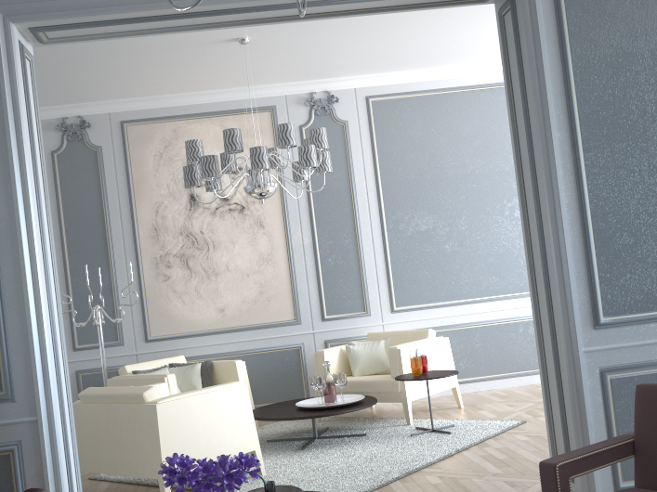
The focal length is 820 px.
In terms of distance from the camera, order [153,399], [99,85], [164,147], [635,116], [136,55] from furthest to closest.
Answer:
[164,147], [99,85], [136,55], [153,399], [635,116]

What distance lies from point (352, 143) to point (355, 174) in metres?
0.27

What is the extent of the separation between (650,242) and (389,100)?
393 centimetres

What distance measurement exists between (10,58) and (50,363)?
1.19 m

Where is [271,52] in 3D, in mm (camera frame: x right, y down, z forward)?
(-409, -1389, 5952)

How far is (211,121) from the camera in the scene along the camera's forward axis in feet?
22.5

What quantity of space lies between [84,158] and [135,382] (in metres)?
2.06

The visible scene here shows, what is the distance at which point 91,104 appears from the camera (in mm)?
6696

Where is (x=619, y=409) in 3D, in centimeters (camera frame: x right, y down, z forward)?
(116, 66, 332)

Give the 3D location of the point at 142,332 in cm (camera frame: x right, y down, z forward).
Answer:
(-153, 71, 670)

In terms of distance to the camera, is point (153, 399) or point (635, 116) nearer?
point (635, 116)

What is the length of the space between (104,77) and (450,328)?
3.42 m

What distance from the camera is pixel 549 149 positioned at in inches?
133

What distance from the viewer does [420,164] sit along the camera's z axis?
23.1 ft

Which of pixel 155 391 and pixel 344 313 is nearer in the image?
pixel 155 391

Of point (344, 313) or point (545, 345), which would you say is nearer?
point (545, 345)

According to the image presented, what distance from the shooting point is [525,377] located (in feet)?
23.0

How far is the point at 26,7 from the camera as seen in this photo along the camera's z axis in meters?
3.16

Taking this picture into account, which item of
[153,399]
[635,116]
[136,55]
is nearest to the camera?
[635,116]

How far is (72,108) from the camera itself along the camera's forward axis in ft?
22.0

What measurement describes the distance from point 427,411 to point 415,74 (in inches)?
111

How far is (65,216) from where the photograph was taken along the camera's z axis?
21.9ft

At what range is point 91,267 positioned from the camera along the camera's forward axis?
668 cm
